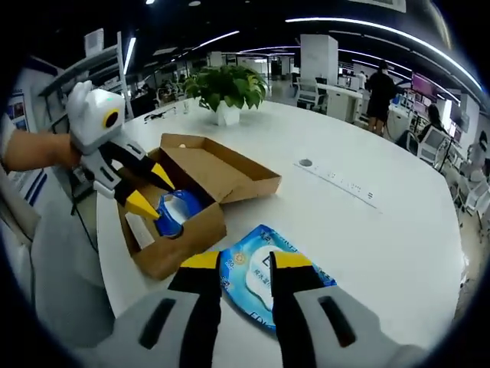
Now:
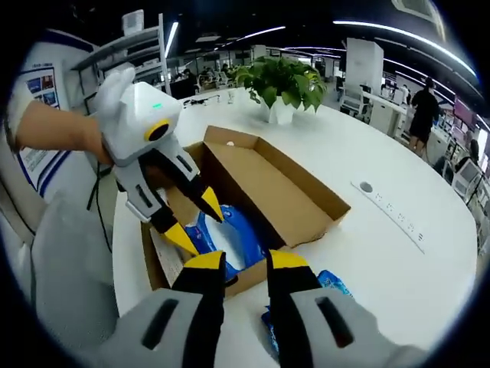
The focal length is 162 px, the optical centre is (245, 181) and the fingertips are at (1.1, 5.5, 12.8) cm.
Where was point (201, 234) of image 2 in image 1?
[163, 212]
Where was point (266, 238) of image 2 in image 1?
[207, 203]
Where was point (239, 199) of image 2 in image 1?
[188, 183]
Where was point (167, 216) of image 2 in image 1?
[126, 186]
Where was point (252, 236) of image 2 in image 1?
[197, 204]
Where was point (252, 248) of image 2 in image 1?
[196, 211]
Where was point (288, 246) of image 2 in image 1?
[216, 202]
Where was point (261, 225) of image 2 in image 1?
[202, 196]
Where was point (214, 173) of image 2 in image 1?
[169, 169]
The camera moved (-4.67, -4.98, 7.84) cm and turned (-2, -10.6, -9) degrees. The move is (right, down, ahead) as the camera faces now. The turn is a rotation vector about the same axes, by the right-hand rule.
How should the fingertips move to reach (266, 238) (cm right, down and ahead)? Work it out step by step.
In image 1: (207, 203)
Lens distortion: small
With the camera's turn undone = (207, 203) rotated by (2, 10.6, 9) degrees = (235, 193)
Shift in y = 193 − 238 = -45 px
Pixels from centre = 193 − 181 = 12 px
Depth = (focal length × move down − pixels from centre × move ahead) / shift = (162 × (-4.98) − 12 × 7.84) / (-45) = (-806.76 − 94.08) / (-45) = -900.84 / (-45) = 20.0 cm
Right of the camera ≈ 2.8 cm
Down from the camera ≈ 7.4 cm
From the fingertips = (right, down, depth) − fingertips = (2.8, 7.4, 20.0) − (1.1, 5.5, 12.8) = (1.7, 1.9, 7.2) cm
Between the fingers? no
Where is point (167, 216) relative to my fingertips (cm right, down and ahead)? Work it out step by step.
In image 1: (126, 186)
Lens distortion: too large to triangulate
Depth ≈ 15.3 cm
Right of the camera ≈ -8.2 cm
Down from the camera ≈ 3.7 cm
From the fingertips = (right, down, depth) − fingertips = (-8.2, 3.7, 15.3) − (1.1, 5.5, 12.8) = (-9.3, -1.8, 2.5) cm
Between the fingers? no
